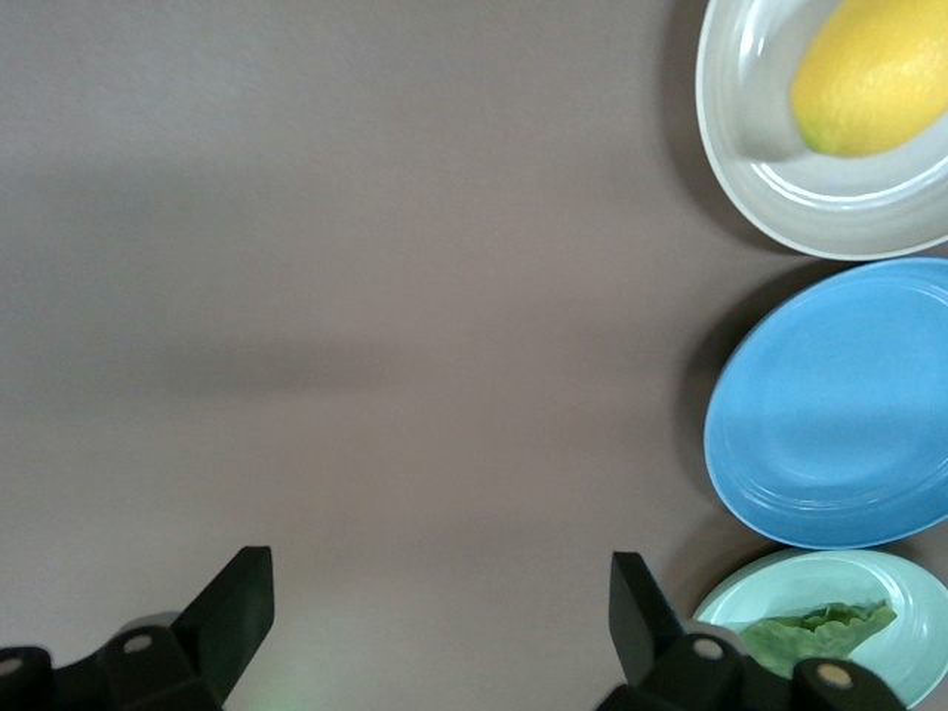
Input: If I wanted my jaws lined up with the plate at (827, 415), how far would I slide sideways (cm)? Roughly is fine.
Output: Right 23 cm
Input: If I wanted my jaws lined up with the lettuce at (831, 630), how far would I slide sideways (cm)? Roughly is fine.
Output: Right 26 cm
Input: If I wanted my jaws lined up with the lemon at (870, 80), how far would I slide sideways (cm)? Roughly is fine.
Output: Right 18 cm
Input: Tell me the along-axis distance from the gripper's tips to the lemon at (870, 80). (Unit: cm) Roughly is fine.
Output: 9 cm
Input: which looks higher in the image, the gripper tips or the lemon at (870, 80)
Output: The lemon at (870, 80)
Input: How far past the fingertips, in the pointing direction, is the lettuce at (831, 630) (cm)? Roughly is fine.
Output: 23 cm
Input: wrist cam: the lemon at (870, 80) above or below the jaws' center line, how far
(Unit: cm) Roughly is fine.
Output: Up 17 cm
